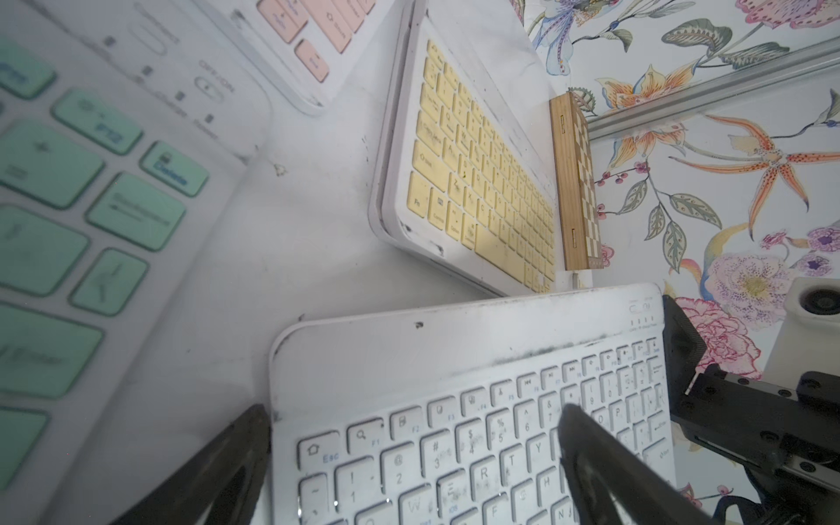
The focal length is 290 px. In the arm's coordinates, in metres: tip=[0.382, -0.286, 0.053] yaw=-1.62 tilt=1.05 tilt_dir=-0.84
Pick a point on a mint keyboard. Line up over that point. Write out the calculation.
Mint keyboard: pixel (120, 173)
Spot straight below the gripper: (391, 415)
Offset right in the image ≈ -0.073 m
Offset up in the image ≈ 0.065 m
Image right, in the arm's axes = (cos(yaw), sin(yaw)) = (cos(-1.62), sin(-1.62)) = (-0.049, -0.999)
Image up, in the arm's axes = (-sin(yaw), cos(yaw)) = (0.999, -0.049)
Move = offset right × image right + offset up × image up = -0.073 × (-0.049, -0.999) + 0.065 × (0.999, -0.049) = (0.069, 0.070) m
New position = tip + move = (0.382, -0.286) + (0.069, 0.070) = (0.451, -0.216) m
Length of the move = √(0.069² + 0.070²) = 0.098 m
Lined up to begin with (within 0.02 m)? 0.098 ≥ 0.02, so no
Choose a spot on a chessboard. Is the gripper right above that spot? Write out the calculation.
Chessboard: pixel (573, 154)
Spot straight below the gripper: (391, 415)
Offset right in the image ≈ 0.357 m
Offset up in the image ≈ 0.242 m
Image right, in the arm's axes = (cos(yaw), sin(yaw)) = (cos(-1.62), sin(-1.62)) = (-0.049, -0.999)
Image up, in the arm's axes = (-sin(yaw), cos(yaw)) = (0.999, -0.049)
Move = offset right × image right + offset up × image up = 0.357 × (-0.049, -0.999) + 0.242 × (0.999, -0.049) = (0.224, -0.369) m
New position = tip + move = (0.382, -0.286) + (0.224, -0.369) = (0.606, -0.655) m
Length of the move = √(0.224² + (-0.369)²) = 0.432 m
Lined up (within 0.02 m)? 0.432 ≥ 0.02, so no
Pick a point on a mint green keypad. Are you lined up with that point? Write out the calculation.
Mint green keypad: pixel (80, 110)
Spot straight below the gripper: (391, 415)
Offset right in the image ≈ -0.082 m
Offset up in the image ≈ 0.077 m
Image right, in the arm's axes = (cos(yaw), sin(yaw)) = (cos(-1.62), sin(-1.62)) = (-0.049, -0.999)
Image up, in the arm's axes = (-sin(yaw), cos(yaw)) = (0.999, -0.049)
Move = offset right × image right + offset up × image up = -0.082 × (-0.049, -0.999) + 0.077 × (0.999, -0.049) = (0.081, 0.078) m
New position = tip + move = (0.382, -0.286) + (0.081, 0.078) = (0.463, -0.208) m
Length of the move = √(0.081² + 0.078²) = 0.112 m
Lined up (within 0.02 m)? 0.112 ≥ 0.02, so no
